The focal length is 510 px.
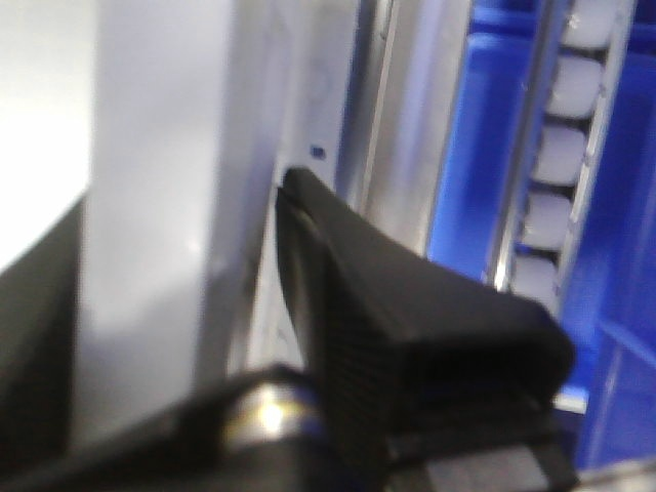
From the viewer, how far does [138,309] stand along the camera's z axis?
7.5 centimetres

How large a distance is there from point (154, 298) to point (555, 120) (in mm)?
227

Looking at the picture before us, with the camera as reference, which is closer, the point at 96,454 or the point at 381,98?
the point at 96,454

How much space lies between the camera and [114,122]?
0.073 metres

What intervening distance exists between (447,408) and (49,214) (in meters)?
0.237

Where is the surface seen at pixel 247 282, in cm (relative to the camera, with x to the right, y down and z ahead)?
(-1.5, 1.0, 9.8)

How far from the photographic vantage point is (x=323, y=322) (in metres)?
0.090

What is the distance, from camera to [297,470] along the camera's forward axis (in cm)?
5.0

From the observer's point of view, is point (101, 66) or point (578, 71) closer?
point (101, 66)

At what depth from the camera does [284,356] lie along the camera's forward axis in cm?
22.1

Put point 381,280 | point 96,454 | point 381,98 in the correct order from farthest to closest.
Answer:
point 381,98 → point 381,280 → point 96,454

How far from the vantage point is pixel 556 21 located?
235mm

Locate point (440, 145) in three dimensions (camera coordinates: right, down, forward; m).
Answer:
(0.045, -0.034, 0.201)

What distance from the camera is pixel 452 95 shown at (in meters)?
0.197

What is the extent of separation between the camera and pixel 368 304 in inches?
2.58

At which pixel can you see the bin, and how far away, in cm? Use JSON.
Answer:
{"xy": [154, 205], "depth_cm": 7.5}

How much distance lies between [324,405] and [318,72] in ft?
0.478

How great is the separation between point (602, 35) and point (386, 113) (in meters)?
0.126
